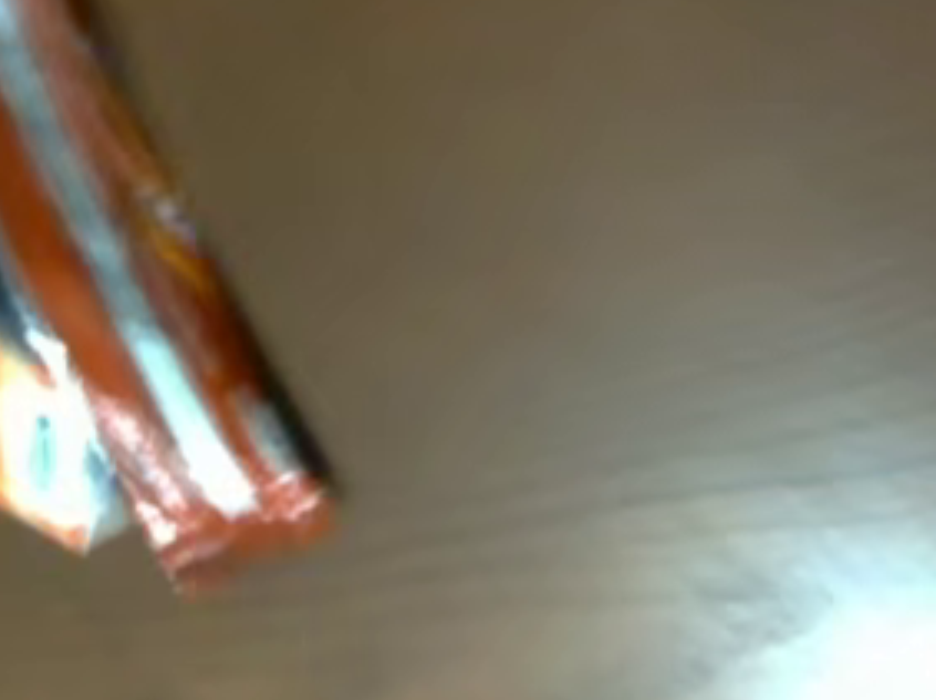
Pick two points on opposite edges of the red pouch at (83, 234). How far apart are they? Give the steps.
True size: about 4.6 cm
Endpoints: (7, 271), (171, 192)
Size in the image = sqrt((171 - 7)^2 + (271 - 192)^2) = 182 px
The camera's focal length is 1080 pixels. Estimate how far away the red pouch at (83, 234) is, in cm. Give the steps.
Depth = focal length * true size / size in the image = 1080 * 4.6 / 182 = 27.3 cm
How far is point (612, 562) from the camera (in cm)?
24.8
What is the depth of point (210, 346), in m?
0.268
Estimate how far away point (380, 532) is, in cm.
27.5
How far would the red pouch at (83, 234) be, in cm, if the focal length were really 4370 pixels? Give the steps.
Depth = focal length * true size / size in the image = 4370 * 4.6 / 182 = 110.5 cm
